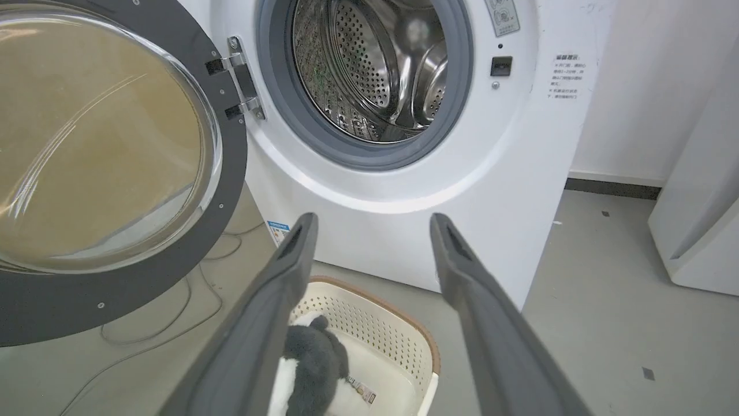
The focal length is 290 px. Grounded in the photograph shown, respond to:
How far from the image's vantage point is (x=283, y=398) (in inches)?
14.34

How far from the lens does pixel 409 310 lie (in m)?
0.623

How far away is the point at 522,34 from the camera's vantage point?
30.5 centimetres

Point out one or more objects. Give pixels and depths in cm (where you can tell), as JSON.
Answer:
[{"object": "machine", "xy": [403, 231], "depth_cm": 54.4}, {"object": "door", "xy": [230, 174]}]

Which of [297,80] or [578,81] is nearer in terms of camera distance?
[578,81]

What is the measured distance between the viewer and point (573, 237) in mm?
727

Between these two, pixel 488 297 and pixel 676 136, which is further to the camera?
pixel 676 136

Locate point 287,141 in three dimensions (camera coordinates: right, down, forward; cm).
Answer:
(-16.0, -12.5, 55.5)

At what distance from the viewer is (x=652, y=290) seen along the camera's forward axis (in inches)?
22.78

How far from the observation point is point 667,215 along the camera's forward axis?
0.613 metres

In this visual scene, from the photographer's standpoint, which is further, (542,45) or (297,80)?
(297,80)

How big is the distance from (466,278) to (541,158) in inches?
13.76

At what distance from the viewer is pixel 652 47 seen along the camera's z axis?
0.608m

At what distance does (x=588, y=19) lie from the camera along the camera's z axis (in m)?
0.263

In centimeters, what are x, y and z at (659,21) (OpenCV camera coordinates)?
(63.7, -40.4, 57.7)

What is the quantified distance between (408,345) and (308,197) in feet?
1.123

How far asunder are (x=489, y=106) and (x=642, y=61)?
1.932 ft

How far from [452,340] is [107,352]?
2.628ft
